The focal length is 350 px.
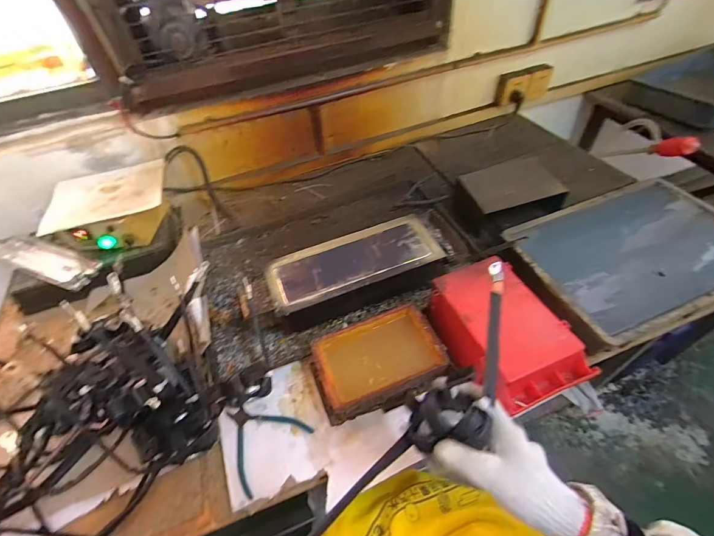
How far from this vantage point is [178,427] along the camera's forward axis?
1.834 ft

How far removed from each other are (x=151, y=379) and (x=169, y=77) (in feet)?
2.302

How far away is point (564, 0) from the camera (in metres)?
1.297

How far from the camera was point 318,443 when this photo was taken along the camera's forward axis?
566 millimetres

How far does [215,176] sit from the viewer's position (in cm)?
100.5

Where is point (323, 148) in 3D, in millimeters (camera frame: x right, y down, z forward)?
(-106, -371, 1085)

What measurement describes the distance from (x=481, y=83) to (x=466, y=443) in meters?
1.156

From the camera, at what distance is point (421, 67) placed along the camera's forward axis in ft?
3.443

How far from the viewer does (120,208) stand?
30.88 inches

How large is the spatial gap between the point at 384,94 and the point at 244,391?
2.989 feet

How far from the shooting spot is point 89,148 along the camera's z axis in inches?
34.40

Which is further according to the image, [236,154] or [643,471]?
[643,471]

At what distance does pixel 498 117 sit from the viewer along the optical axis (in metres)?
1.187

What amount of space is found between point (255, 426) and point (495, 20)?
1189 mm

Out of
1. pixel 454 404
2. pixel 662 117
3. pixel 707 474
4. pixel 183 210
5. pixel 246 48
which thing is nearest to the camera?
pixel 454 404

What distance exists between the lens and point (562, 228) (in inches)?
66.10

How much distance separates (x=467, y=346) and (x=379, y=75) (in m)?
0.826

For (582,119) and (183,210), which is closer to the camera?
(183,210)

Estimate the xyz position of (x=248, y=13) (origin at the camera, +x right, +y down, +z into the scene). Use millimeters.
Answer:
(-262, -612, 843)

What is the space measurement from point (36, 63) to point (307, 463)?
3.458 ft

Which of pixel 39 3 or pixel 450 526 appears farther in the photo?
pixel 39 3

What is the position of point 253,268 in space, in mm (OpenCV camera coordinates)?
(-249, 1, 835)

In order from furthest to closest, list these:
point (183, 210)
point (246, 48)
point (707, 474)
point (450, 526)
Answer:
point (707, 474), point (183, 210), point (246, 48), point (450, 526)
